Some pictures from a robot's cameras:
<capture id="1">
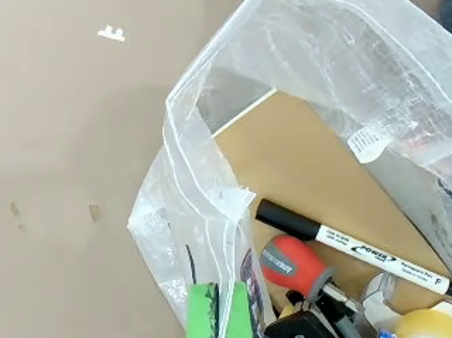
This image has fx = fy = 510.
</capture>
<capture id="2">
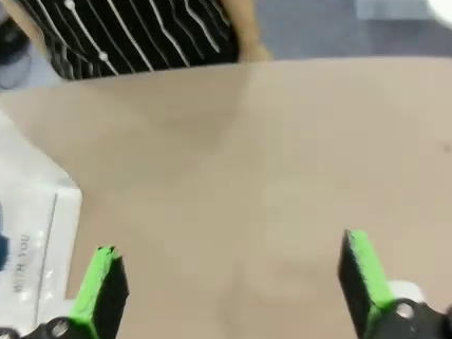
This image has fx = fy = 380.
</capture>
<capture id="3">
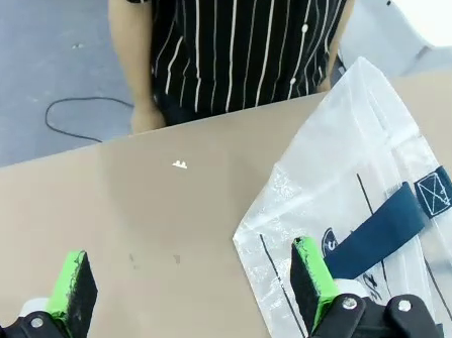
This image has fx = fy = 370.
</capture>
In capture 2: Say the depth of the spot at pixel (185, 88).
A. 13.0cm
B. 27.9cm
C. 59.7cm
C
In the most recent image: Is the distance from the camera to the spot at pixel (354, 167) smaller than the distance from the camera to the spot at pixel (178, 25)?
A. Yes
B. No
A
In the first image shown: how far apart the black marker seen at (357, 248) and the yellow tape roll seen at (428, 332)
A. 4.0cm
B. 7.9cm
B
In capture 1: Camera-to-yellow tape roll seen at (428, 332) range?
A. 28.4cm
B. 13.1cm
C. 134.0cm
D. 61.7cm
A
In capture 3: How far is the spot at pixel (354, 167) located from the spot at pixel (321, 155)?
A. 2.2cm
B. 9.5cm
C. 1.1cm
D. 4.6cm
D
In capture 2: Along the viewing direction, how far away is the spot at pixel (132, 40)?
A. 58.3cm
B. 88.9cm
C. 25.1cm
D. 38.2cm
A
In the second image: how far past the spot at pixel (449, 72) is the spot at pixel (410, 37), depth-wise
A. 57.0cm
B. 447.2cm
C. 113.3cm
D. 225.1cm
C
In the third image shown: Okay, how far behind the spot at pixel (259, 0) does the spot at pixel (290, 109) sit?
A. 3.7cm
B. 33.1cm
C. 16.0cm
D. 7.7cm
C
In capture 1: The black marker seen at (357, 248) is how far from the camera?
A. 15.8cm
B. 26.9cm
B
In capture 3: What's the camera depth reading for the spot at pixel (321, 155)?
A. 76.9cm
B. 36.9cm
B
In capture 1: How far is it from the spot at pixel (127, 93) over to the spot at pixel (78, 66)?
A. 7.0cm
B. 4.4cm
B
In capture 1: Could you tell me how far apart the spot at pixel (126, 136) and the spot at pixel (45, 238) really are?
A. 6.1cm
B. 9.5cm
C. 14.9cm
B
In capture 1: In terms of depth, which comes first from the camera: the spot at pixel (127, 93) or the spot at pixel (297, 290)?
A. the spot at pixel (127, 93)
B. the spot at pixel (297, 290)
B
